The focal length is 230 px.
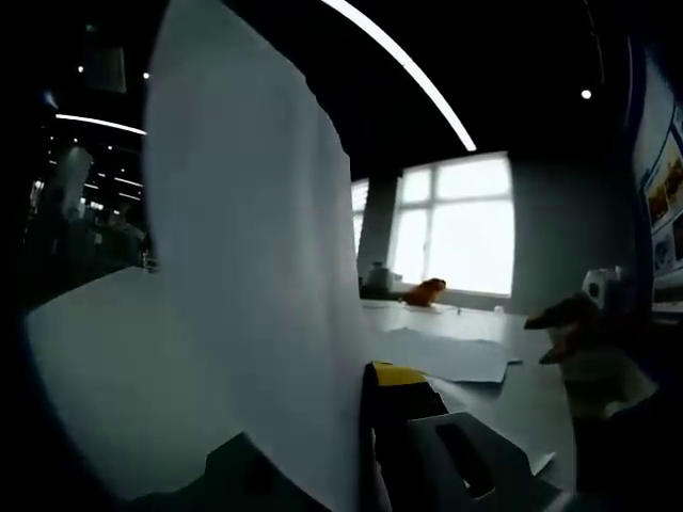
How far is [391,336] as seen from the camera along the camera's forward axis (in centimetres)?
51.8

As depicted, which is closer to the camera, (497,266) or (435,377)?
(435,377)

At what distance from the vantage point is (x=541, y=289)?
66.57 inches

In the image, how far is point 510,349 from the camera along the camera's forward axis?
0.438 metres

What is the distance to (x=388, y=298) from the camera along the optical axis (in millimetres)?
2481

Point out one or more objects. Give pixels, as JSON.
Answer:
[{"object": "large bright window", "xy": [455, 224]}]

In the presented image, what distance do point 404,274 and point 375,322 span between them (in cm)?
230.7

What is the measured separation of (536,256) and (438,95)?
1.833m

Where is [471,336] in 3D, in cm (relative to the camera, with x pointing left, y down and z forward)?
(-33.6, 24.5, 59.6)

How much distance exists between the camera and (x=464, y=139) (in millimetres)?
2064

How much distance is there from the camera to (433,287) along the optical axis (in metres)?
1.735

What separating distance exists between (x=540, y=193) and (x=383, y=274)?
208.8cm

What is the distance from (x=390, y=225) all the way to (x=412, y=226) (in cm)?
37.2

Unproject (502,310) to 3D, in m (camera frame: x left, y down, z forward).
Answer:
(-1.097, 0.425, 1.463)

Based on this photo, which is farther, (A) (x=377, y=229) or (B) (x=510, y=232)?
(A) (x=377, y=229)

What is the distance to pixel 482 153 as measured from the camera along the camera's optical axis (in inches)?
94.27

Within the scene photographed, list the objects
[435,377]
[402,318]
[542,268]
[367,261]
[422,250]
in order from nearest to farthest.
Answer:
[435,377], [402,318], [542,268], [422,250], [367,261]

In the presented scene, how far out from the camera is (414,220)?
2.996m
